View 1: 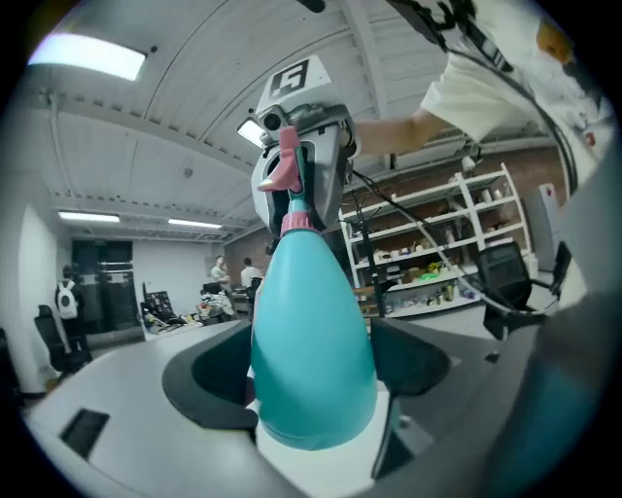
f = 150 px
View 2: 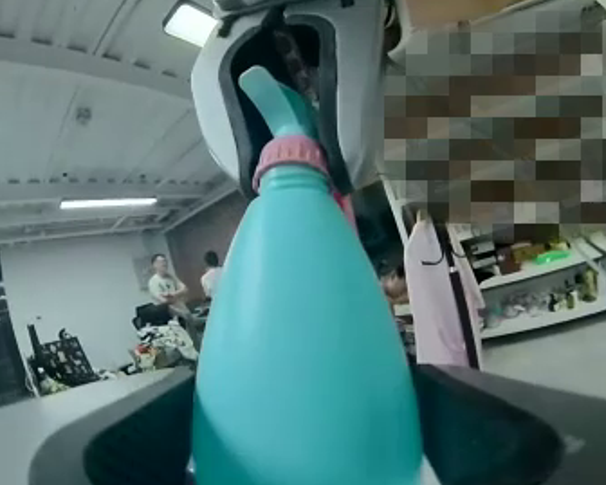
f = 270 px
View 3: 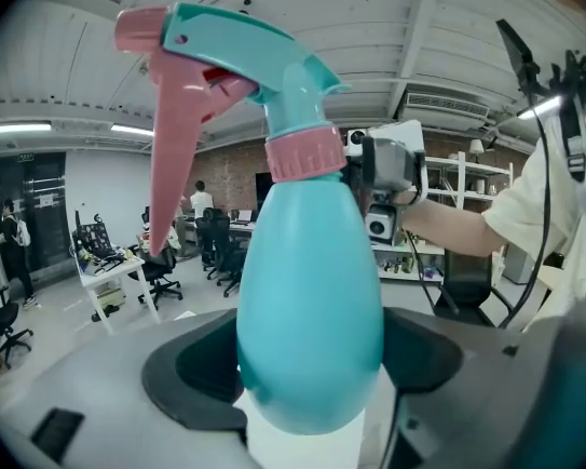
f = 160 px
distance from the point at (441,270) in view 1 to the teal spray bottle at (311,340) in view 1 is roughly 282.0 cm
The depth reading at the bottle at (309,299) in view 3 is 5.5 cm.
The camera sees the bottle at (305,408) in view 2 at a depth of 7.7 cm.
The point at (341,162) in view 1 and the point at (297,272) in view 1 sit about 9.6 cm from each other.
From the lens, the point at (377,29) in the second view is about 9.8 cm away.
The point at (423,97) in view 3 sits 138.2 cm from the camera.
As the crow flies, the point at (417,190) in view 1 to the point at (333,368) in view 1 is 332.9 cm.
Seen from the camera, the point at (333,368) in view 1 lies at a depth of 7.6 cm.
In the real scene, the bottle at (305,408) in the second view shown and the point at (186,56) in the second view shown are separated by 245.9 cm, point to point.
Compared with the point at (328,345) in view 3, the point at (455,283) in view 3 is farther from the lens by 88.9 cm.
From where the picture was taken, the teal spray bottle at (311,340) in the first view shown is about 8.3 cm away.
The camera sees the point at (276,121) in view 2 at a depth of 11.3 cm.
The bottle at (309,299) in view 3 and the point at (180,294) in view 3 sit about 262.4 cm from each other.
